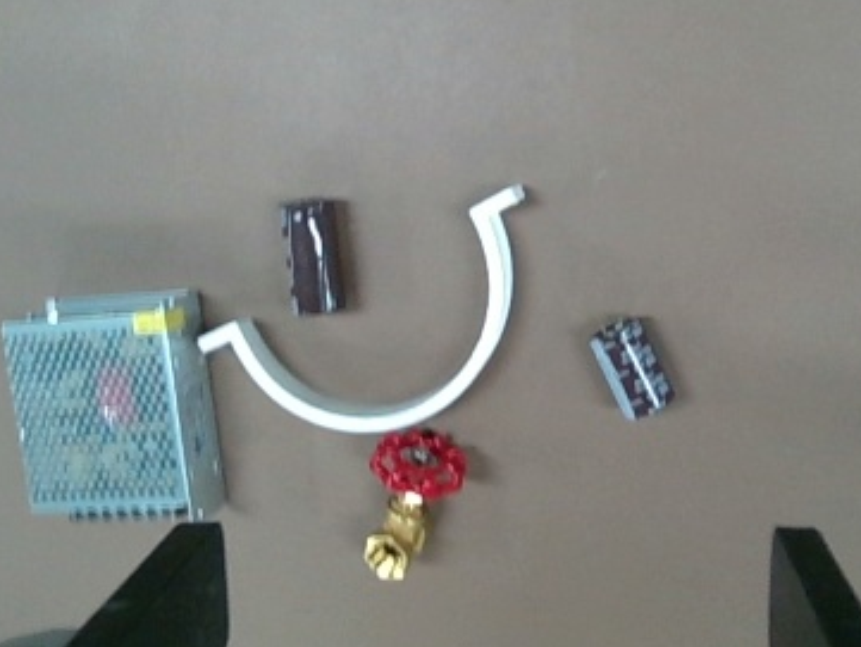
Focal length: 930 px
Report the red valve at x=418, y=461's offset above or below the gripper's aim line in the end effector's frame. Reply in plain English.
For the arm to point straight at the red valve at x=418, y=461, its up/down shift in the tool frame is 9.1 cm down.
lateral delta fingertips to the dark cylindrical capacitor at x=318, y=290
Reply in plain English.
In the left-right direction, the dark cylindrical capacitor at x=318, y=290 is displaced from the claw by 11.8 cm to the left.
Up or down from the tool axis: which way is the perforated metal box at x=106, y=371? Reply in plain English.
For pointing at the perforated metal box at x=106, y=371, the required vertical shift in the tool frame is down.
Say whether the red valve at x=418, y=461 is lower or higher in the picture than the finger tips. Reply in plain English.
The red valve at x=418, y=461 is higher in the picture.
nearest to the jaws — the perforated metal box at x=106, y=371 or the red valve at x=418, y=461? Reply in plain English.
For the perforated metal box at x=106, y=371 versus the red valve at x=418, y=461, the item nearer the tool tip is the red valve.
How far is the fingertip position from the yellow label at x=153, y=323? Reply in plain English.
The separation between the fingertips and the yellow label at x=153, y=323 measures 39.0 cm.
